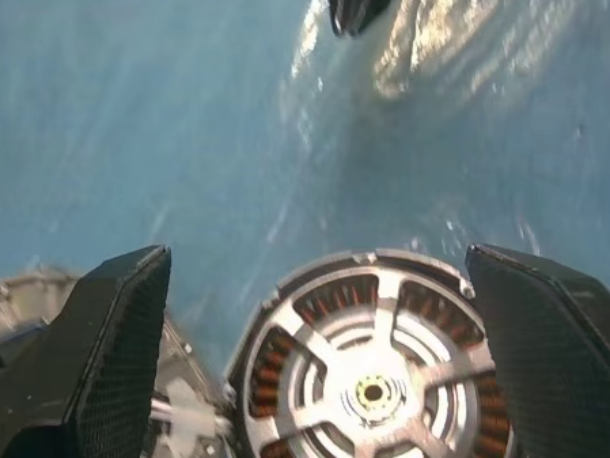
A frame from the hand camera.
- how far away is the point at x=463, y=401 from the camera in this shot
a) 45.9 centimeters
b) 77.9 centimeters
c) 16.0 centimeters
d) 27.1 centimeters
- c
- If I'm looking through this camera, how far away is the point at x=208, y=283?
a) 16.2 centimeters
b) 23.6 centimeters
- b
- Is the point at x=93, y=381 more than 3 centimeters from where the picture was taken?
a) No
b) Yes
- b
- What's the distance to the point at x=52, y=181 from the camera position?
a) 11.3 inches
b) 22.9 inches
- a
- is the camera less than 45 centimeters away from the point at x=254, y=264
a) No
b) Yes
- b
